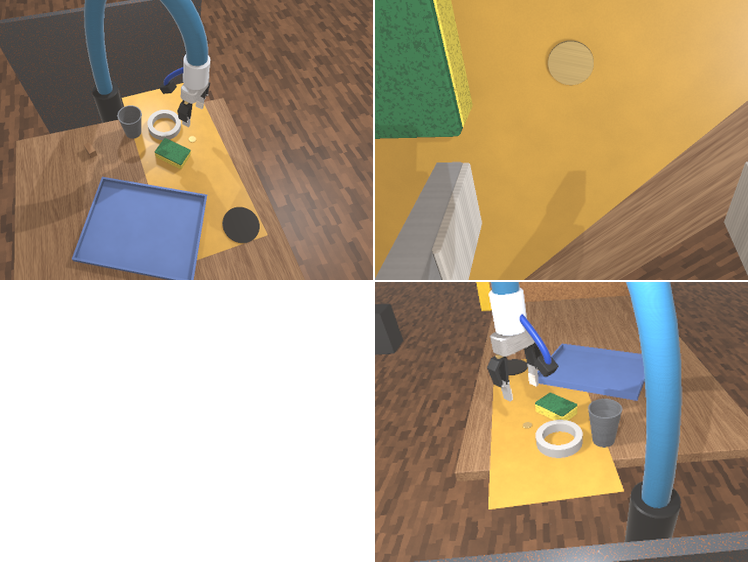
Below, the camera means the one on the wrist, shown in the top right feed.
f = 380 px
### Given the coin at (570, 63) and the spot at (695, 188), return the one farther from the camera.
the spot at (695, 188)

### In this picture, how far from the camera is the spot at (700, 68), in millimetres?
194 mm

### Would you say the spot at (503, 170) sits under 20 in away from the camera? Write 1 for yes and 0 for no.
1

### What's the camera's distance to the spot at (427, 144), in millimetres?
223 mm

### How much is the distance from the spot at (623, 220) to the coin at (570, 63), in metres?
0.121 m

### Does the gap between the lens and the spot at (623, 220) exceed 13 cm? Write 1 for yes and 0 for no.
1

